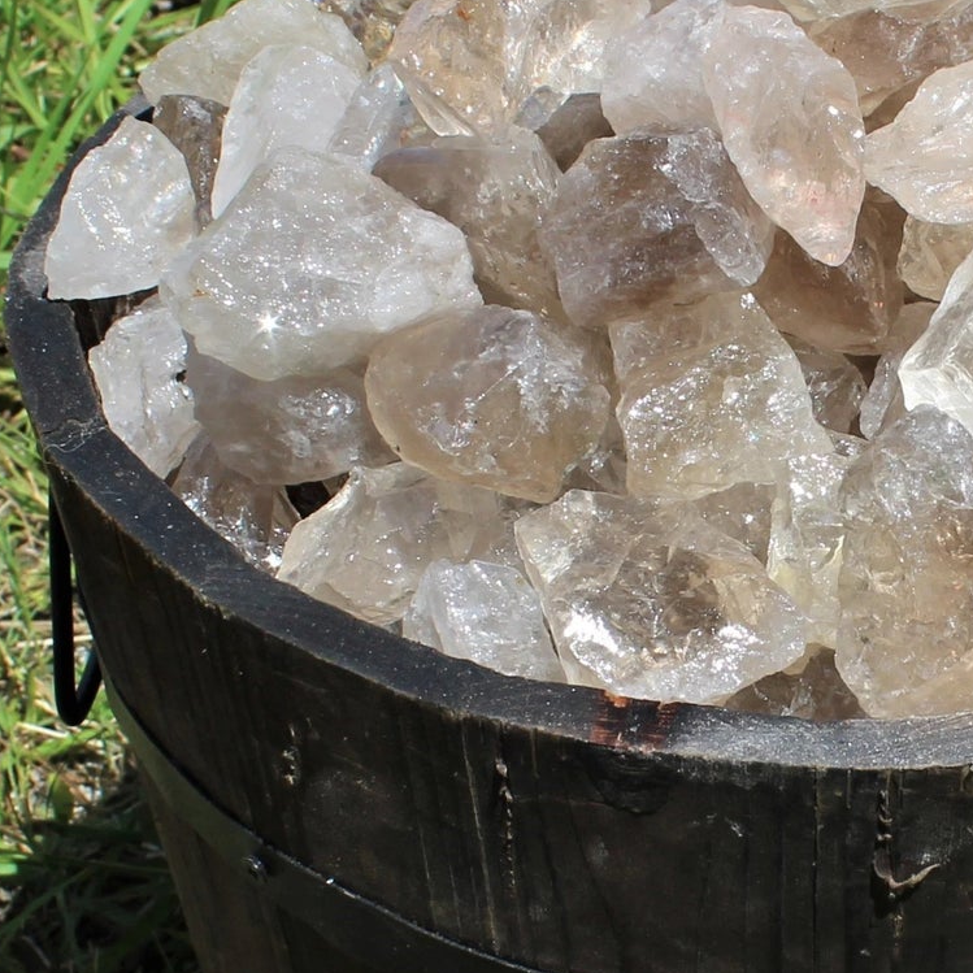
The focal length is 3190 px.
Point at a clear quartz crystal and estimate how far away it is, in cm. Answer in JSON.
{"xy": [315, 269], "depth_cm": 62.5}
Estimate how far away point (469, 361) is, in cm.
61.7
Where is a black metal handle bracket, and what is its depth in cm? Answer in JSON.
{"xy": [64, 631], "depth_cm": 72.8}
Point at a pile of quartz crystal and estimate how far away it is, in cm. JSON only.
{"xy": [854, 274], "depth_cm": 63.9}
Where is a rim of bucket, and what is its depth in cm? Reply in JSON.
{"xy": [964, 729], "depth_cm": 56.1}
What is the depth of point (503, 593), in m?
0.611
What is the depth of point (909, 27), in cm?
66.8
